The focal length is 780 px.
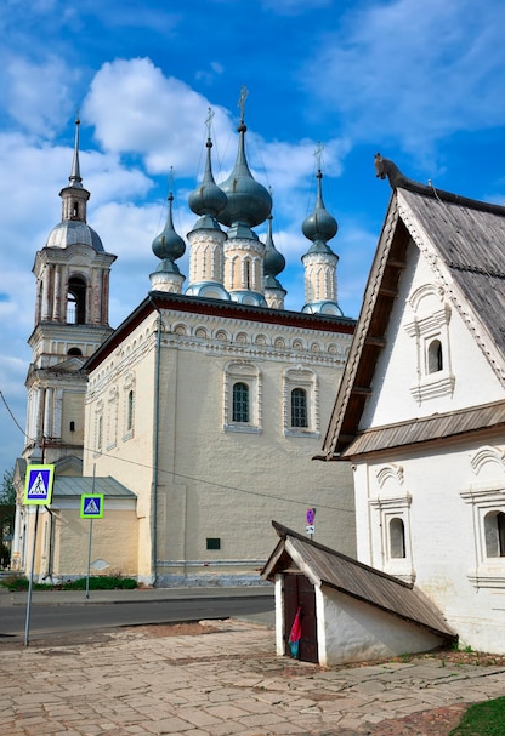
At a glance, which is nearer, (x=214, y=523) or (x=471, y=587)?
(x=471, y=587)

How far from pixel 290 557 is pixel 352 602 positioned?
3.17ft

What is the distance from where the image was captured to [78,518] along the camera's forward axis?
87.1ft

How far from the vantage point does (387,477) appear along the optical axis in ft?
37.1

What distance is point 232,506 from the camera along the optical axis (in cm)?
2701

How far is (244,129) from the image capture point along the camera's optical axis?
36628mm

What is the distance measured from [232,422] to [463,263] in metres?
18.4

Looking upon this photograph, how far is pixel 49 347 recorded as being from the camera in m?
43.6

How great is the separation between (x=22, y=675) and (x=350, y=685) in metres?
3.80

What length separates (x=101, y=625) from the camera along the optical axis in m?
14.9

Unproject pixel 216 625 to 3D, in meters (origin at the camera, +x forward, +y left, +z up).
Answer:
(14.22, 0.65, -4.66)

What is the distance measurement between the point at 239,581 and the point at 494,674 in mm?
18767

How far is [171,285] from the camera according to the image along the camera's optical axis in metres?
40.2

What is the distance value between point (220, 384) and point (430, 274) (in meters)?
17.2

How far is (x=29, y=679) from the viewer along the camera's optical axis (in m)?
8.77

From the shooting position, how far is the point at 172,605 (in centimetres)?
1960

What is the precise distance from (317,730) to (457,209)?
758 cm

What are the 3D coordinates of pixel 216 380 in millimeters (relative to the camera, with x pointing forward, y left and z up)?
(27678, 1266, -428)

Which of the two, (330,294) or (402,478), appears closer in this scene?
(402,478)

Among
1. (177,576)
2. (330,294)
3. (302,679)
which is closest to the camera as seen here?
(302,679)

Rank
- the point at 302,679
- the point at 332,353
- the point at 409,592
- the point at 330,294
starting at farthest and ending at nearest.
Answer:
the point at 330,294
the point at 332,353
the point at 409,592
the point at 302,679

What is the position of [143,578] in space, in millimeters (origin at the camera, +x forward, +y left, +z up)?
(25671, 3556, -6911)
